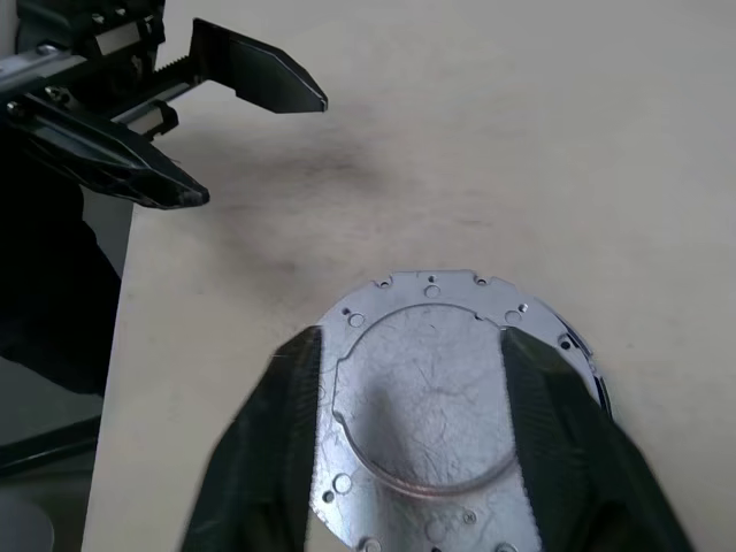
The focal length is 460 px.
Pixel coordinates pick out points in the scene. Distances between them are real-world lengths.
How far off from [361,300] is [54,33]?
5.86 inches

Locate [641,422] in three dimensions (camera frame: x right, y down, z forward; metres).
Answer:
(0.099, 0.051, 0.158)

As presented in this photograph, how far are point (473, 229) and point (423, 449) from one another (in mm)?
147

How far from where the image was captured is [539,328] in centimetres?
11.9

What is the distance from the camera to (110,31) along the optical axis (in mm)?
171

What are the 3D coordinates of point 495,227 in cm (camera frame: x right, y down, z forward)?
(6.7, -2.5, 22.7)

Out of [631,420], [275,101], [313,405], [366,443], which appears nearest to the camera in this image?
[313,405]

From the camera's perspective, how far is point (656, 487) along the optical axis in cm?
6.0

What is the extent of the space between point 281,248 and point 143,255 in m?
0.085

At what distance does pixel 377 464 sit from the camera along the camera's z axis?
104 mm

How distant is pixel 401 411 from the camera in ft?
0.360

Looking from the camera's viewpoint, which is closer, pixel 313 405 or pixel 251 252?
pixel 313 405

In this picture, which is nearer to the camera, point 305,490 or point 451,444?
point 305,490

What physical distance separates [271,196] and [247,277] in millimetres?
60

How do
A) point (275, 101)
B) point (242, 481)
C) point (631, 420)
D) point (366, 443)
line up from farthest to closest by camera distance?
point (275, 101)
point (631, 420)
point (366, 443)
point (242, 481)

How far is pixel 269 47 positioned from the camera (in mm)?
202

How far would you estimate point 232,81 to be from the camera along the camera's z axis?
220mm

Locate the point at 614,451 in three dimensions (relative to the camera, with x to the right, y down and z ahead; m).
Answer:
(0.036, 0.025, 0.064)

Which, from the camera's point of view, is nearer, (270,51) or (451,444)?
(451,444)

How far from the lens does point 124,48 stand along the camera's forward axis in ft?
0.591

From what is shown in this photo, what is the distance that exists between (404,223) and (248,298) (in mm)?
88

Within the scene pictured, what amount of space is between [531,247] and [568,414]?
0.156 metres

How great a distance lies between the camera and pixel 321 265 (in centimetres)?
23.2
